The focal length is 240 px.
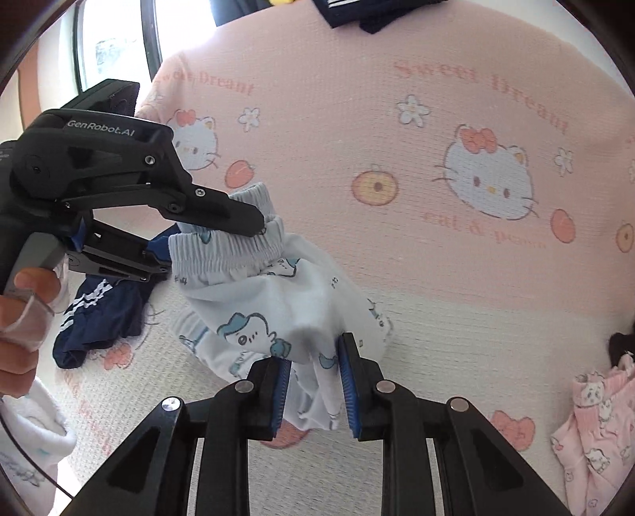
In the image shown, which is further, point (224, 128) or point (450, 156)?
point (224, 128)

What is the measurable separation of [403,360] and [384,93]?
37.6 cm

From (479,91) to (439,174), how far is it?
167mm

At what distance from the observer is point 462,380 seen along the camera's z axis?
0.18 metres

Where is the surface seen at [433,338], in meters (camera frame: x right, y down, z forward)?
(0.115, 0.067, 0.215)

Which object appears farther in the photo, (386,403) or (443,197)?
(443,197)

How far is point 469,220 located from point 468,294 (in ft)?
0.39

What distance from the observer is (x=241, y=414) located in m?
0.07

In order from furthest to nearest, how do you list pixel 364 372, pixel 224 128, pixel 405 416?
pixel 224 128
pixel 364 372
pixel 405 416

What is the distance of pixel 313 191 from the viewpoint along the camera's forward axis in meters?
0.38

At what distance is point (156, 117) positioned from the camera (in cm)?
43.4

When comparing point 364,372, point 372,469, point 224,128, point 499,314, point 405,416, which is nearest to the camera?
point 405,416

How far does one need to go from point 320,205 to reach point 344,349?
0.953ft

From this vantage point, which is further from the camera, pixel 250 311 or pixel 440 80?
pixel 440 80

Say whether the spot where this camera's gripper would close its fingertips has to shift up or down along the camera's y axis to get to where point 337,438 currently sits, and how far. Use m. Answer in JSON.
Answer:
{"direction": "down", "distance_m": 0.097}

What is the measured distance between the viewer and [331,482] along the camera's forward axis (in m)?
0.14

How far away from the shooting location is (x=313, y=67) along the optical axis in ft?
1.05

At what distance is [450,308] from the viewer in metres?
0.23

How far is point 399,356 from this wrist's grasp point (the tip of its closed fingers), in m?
0.12

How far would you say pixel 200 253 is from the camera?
116 millimetres

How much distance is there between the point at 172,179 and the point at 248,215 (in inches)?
1.75

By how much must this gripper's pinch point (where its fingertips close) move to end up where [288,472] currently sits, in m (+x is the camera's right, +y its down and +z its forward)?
(-0.023, 0.122, 0.015)

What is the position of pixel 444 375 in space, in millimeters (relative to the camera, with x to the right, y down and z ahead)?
(117, 96, 187)

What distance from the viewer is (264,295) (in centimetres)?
11.7

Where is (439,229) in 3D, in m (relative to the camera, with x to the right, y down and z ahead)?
(0.166, -0.055, 0.300)

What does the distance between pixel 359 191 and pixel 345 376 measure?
0.31 meters

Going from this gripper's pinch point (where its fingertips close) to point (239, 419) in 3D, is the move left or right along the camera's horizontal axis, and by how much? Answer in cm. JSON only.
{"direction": "left", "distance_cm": 2.4}
